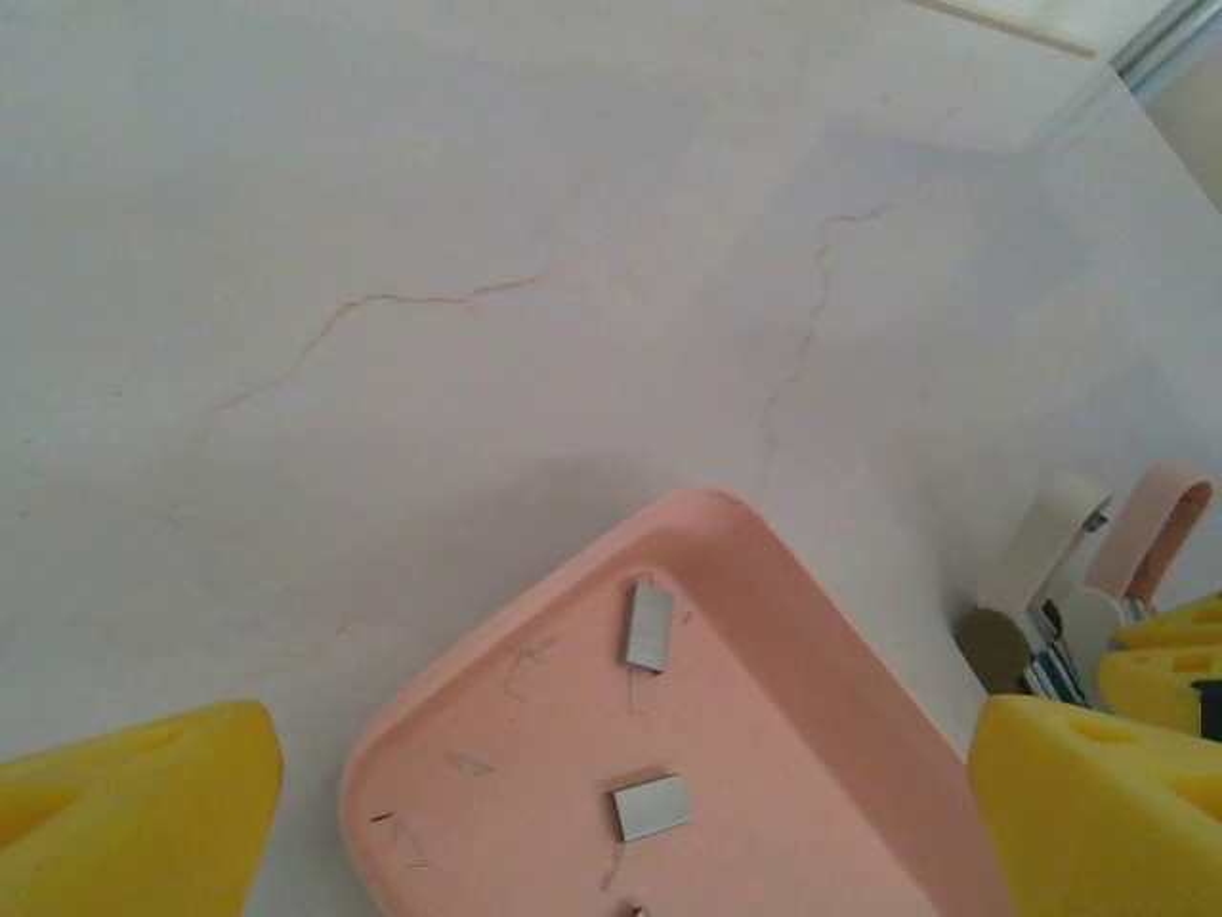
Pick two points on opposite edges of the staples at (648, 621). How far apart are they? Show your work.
Real size ≈ 2.7 cm
Edge pixels: (643, 672), (653, 582)
Apparent size = √((653 − 643)² + (672 − 582)²) = 91 px
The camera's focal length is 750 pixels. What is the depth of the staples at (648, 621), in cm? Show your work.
Depth = focal length × real size ÷ apparent size = 750 × 2.7 ÷ 91 = 22.3 cm
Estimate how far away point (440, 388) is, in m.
0.239
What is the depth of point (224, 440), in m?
0.204
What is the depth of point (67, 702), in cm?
16.4
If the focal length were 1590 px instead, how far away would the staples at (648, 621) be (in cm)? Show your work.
Depth = focal length × real size ÷ apparent size = 1590 × 2.7 ÷ 91 = 47.2 cm
